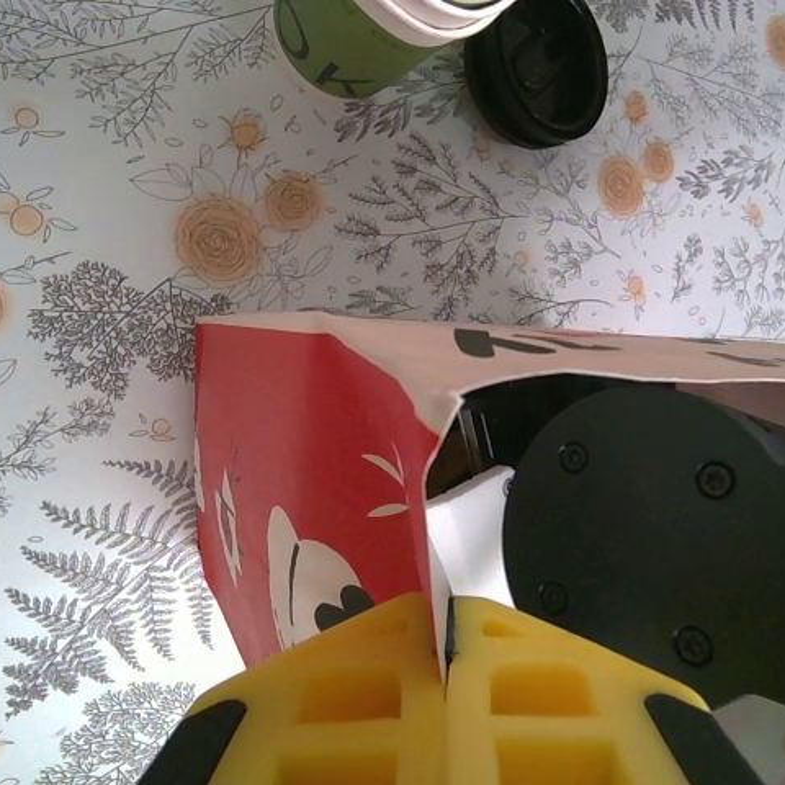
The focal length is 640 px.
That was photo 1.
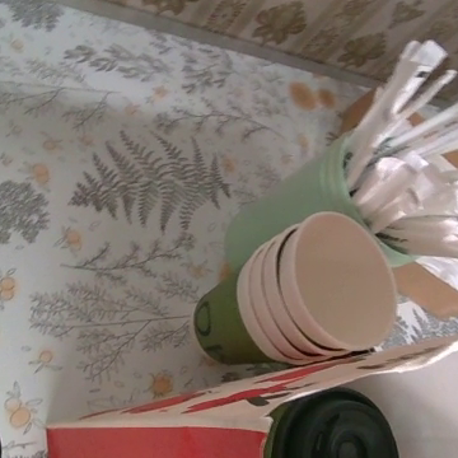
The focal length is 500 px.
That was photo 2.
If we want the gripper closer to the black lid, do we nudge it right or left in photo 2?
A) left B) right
B) right
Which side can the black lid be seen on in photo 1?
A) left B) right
B) right
